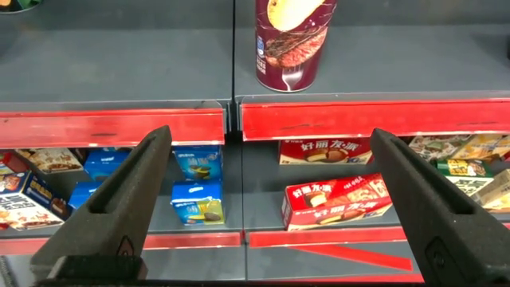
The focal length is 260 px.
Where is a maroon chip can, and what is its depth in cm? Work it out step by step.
Location: (293, 44)
Edges: (256, 46), (323, 46)
Span in pixels = 323 - 256 = 67 px
Actual span ≈ 5.9 cm
Depth = focal length * actual span / span in pixels = 260 * 5.9 / 67 = 22.9 cm
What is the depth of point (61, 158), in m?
0.610
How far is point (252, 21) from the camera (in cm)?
34.0
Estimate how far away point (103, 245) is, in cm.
6.6
